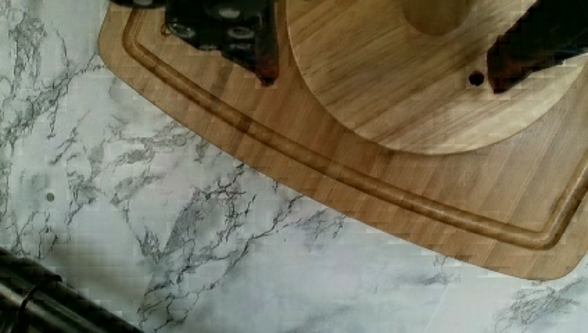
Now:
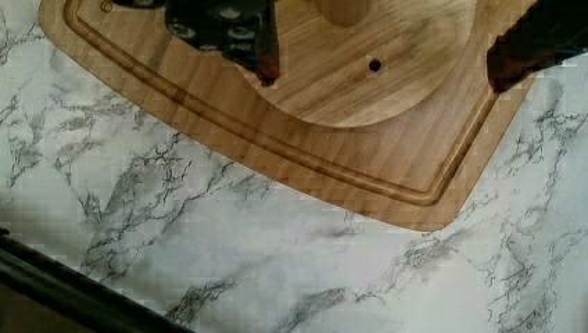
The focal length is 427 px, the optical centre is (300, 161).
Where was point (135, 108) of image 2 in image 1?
[197, 139]
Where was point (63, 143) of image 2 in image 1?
[121, 177]
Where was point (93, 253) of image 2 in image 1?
[150, 297]
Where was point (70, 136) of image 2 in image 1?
[128, 170]
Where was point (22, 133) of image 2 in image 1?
[81, 167]
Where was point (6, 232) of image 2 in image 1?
[57, 277]
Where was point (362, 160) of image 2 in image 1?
[458, 193]
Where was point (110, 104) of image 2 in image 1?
[170, 135]
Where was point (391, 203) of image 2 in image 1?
[496, 246]
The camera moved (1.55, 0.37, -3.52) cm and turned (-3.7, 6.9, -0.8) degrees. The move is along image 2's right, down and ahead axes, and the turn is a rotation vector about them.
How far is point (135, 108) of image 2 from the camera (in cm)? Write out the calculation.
Match in image 1: (197, 139)
Lens distortion: small
Without the rotation = (197, 139) rotated by (3.7, -6.9, 0.8) degrees = (140, 108)
Disparity in x = 140 − 135 = 5 px, too small to triangulate
Depth ≈ 29.1 cm
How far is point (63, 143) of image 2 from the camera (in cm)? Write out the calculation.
Match in image 1: (121, 177)
Lens distortion: small
Without the rotation = (121, 177) rotated by (3.7, -6.9, 0.8) degrees = (57, 146)
Disparity in x = 57 − 63 = -6 px, too small to triangulate
Depth ≈ 29.8 cm
